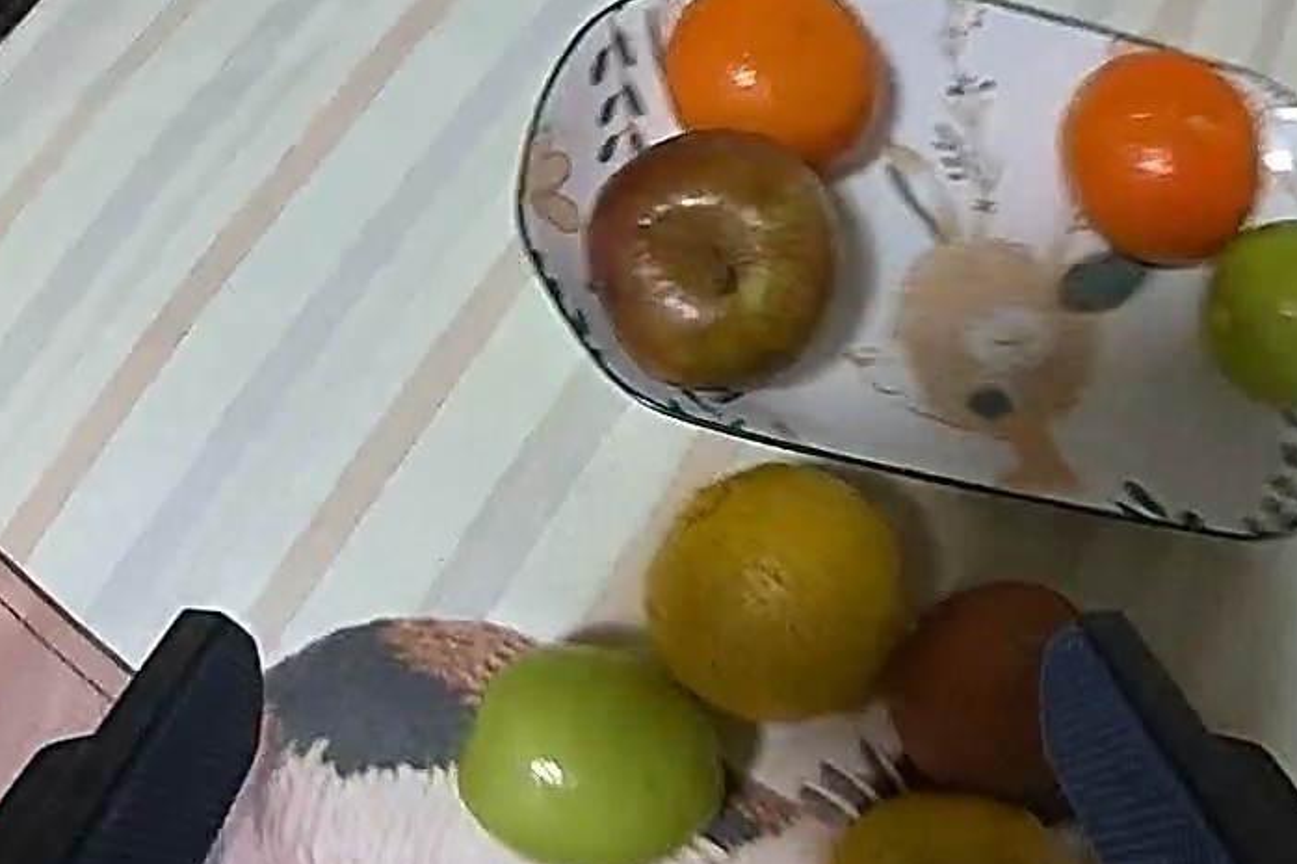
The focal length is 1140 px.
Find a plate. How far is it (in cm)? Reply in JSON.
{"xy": [993, 348], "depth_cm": 31.6}
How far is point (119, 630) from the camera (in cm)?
29.2
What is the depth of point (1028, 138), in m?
0.343
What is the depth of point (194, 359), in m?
0.325
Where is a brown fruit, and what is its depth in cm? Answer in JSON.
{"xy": [714, 231], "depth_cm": 26.5}
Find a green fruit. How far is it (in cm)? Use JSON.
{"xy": [591, 760], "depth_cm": 23.6}
